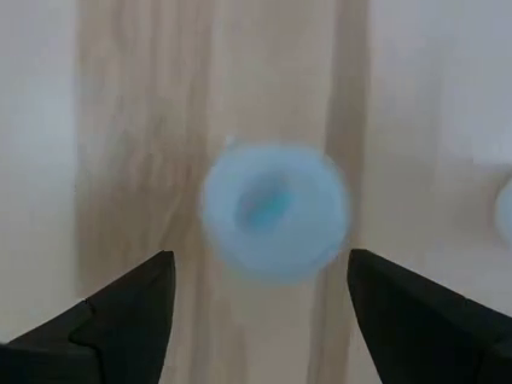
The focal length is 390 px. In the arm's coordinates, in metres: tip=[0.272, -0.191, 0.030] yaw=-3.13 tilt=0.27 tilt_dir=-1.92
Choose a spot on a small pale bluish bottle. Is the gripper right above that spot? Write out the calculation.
Small pale bluish bottle: pixel (273, 211)
Spot straight below the gripper: (243, 242)
Offset right in the picture ≈ 0.011 m
Offset up in the picture ≈ 0.011 m
Picture right, in the arm's axes = (cos(yaw), sin(yaw)) = (cos(-3.13), sin(-3.13)) = (-1.000, -0.012)
Picture up, in the arm's axes = (-sin(yaw), cos(yaw)) = (0.012, -1.000)
Move = offset right × picture right + offset up × picture up = 0.011 × (-1.000, -0.012) + 0.011 × (0.012, -1.000) = (-0.011, -0.011) m
Target = tip + move = (0.272, -0.191) + (-0.011, -0.011) = (0.261, -0.202) m
Length of the move = √((-0.011)² + (-0.011)²) = 0.016 m
Lined up (within 0.02 m)? 0.016 < 0.02, so yes
